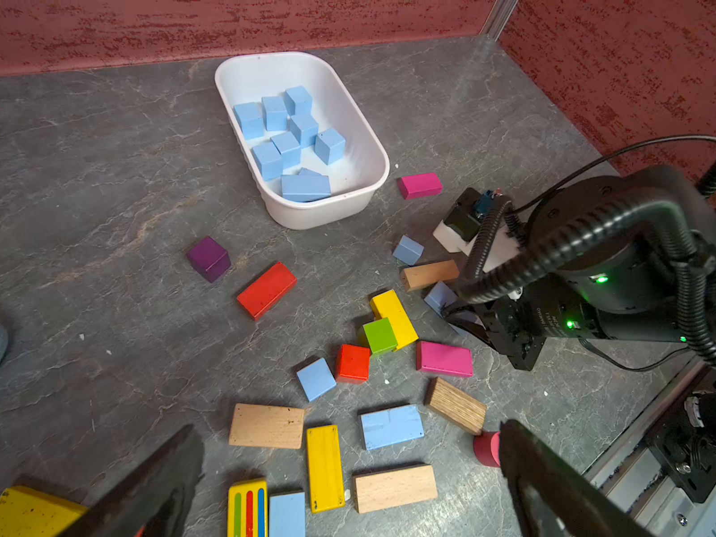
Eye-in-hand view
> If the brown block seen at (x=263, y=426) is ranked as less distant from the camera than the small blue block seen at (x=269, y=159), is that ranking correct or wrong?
correct
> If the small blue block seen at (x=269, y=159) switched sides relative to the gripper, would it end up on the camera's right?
yes
